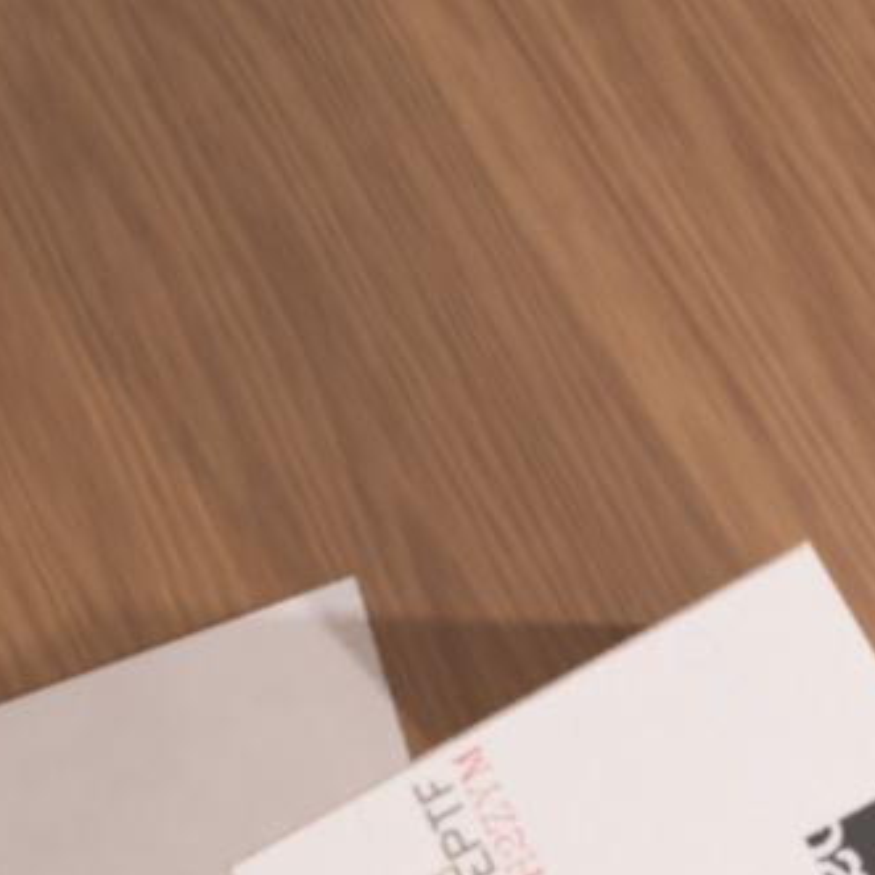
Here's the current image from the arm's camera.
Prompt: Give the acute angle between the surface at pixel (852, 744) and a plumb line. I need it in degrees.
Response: 90

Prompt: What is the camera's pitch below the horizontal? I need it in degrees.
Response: 72

